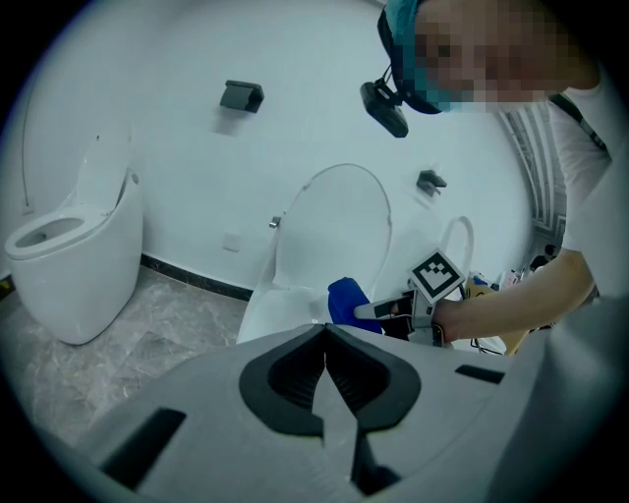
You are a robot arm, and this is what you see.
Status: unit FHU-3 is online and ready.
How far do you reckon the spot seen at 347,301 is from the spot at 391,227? approx. 317 mm
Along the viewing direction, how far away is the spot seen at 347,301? approx. 286 mm
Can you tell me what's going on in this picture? A person wearing headgear leans in with a handheld gripper and a blue item near a white toilet with its lid up, while another toilet stands against the wall to the left.
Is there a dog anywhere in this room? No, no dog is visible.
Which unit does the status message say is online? The unit that is online is FHU-3.
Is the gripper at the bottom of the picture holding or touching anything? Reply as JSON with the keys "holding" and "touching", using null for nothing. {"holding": null, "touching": null}
